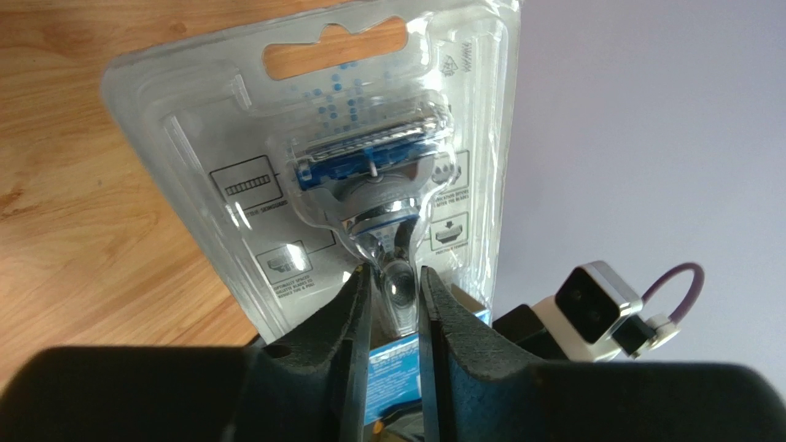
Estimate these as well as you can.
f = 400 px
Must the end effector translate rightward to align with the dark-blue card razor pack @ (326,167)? no
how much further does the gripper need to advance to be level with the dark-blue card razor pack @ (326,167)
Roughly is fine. approximately 1 cm
